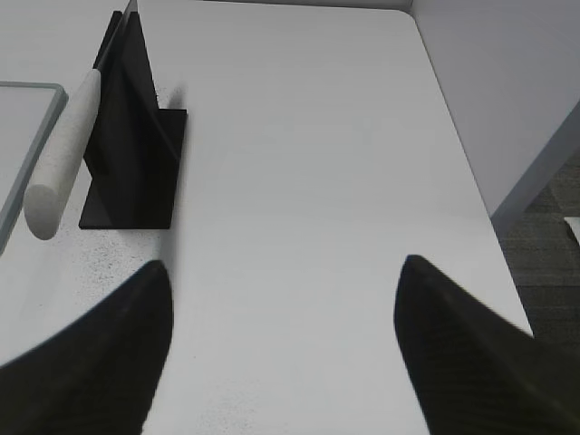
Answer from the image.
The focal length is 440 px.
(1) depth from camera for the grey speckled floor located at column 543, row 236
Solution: 131.4cm
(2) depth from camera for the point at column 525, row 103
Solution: 37.2cm
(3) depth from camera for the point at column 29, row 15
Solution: 57.1cm
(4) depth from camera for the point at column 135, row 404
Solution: 9.1cm
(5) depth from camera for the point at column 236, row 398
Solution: 31.3cm
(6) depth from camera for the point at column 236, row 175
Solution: 43.5cm
